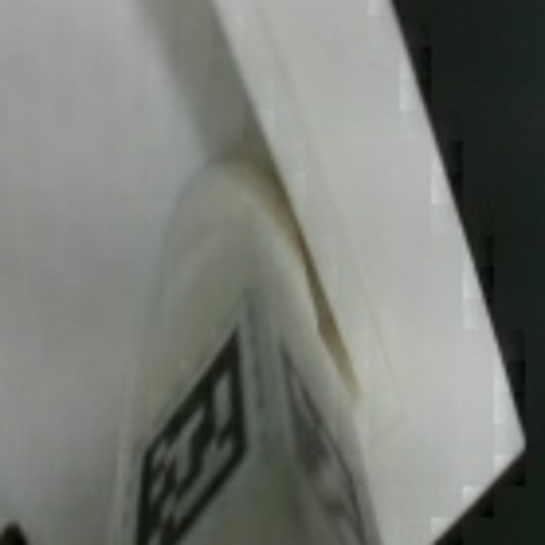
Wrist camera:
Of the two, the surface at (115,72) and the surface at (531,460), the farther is the surface at (531,460).
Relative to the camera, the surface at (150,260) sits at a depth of 148 millimeters.
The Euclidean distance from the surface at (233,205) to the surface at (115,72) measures 33 millimeters.
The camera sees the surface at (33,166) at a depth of 141 millimeters.
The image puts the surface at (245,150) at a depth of 144 millimeters.
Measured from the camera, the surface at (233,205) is 131 millimeters away.
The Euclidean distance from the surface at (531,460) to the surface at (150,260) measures 107 millimeters.
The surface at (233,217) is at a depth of 125 millimeters.
